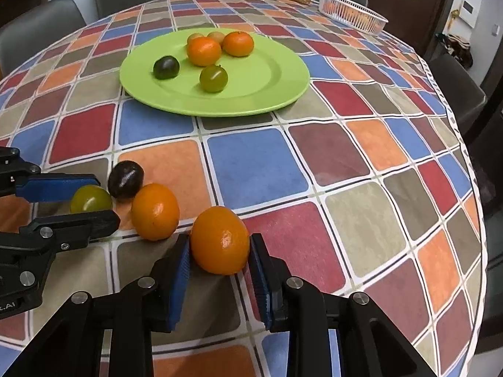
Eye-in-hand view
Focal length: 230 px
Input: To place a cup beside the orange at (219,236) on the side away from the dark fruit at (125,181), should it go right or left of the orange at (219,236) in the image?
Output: Right
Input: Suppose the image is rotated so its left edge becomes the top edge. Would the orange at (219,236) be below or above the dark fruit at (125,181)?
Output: Below
